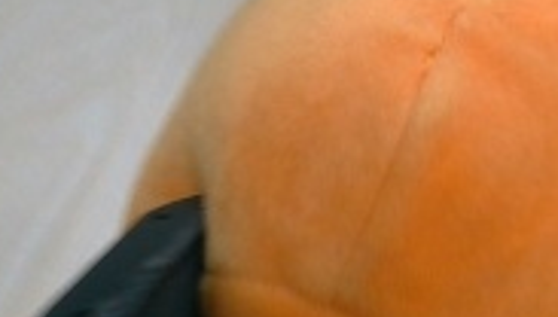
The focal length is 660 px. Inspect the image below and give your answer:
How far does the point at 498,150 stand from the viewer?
2.89 inches

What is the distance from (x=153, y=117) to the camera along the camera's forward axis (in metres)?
0.212

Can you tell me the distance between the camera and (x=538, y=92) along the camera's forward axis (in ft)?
0.247

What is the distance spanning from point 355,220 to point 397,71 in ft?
0.062

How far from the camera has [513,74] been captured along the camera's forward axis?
77mm

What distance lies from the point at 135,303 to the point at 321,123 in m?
0.030

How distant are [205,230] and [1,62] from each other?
17.4 centimetres

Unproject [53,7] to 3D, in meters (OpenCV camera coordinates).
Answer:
(-0.076, -0.052, 0.251)

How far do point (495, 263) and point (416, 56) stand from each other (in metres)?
0.027

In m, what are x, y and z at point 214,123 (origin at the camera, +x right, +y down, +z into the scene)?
(-0.008, -0.005, 0.092)

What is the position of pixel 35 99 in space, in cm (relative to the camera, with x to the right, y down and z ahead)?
(-7.4, -1.8, 22.3)

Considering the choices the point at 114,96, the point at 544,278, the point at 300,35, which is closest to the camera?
the point at 544,278

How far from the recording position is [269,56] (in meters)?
0.090

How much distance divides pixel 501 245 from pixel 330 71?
3.0cm

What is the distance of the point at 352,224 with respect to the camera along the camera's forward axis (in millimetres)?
76

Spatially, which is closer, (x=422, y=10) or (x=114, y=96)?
(x=422, y=10)

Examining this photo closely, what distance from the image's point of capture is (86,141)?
0.687ft

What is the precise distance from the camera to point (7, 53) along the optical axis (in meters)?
0.239

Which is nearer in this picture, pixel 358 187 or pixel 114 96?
pixel 358 187

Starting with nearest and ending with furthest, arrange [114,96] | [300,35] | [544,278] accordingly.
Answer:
[544,278], [300,35], [114,96]

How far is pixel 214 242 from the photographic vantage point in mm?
85

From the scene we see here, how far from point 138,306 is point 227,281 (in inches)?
0.68
